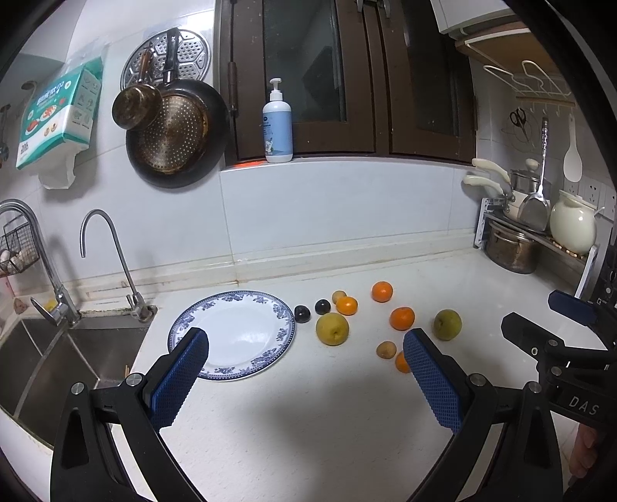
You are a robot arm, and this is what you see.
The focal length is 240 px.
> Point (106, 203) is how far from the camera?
15.5 inches or so.
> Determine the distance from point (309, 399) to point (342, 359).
They're about 3.2 inches apart.
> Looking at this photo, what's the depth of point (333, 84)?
The depth is 17.9 inches.
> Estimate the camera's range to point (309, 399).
Point (309, 399) sits about 10.3 inches away.
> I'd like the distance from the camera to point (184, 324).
I'd say 15.0 inches.
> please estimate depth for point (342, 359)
It's roughly 12.6 inches from the lens.
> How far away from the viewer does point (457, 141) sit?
Approximately 21.8 inches.
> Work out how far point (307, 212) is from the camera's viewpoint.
Somewhere near 20.0 inches.
